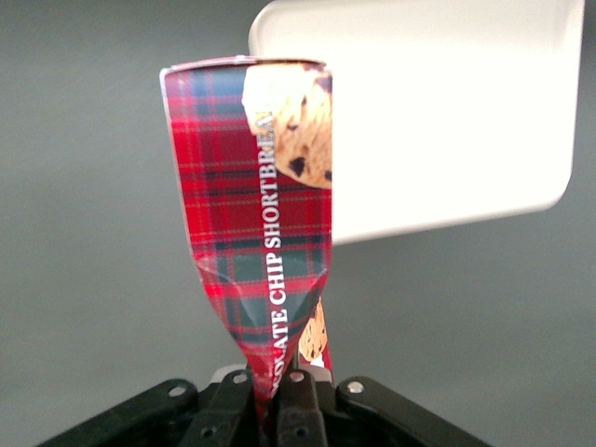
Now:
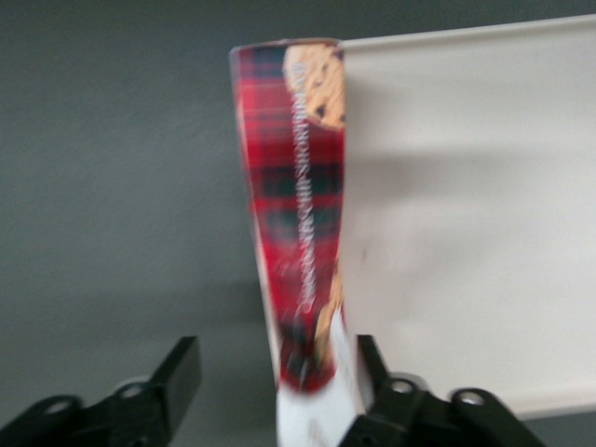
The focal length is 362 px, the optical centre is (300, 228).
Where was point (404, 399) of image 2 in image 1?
on the gripper
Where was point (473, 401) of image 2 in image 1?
on the gripper
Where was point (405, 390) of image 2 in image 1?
on the gripper
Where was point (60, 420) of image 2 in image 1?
on the gripper
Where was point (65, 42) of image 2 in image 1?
out of view
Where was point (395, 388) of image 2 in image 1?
on the gripper
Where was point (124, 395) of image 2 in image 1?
on the gripper
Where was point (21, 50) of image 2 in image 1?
out of view
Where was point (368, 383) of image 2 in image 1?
on the gripper
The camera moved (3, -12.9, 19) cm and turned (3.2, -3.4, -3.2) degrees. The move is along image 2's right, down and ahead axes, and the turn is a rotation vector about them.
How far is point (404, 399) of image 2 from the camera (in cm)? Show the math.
Same point in image 1: it moves with the camera, so can't triangulate
Depth ≈ 10.3 cm
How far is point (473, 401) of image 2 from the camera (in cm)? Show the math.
Same point in image 1: it moves with the camera, so can't triangulate
Depth ≈ 9.9 cm
